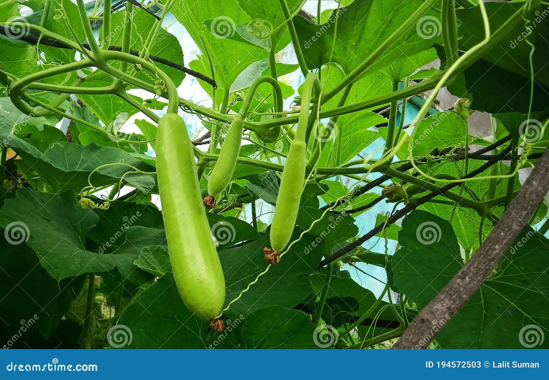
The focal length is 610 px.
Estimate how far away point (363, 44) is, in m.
1.332
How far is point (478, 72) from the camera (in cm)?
136.5
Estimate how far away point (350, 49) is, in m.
1.340
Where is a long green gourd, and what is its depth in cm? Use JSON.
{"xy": [186, 222], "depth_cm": 94.5}
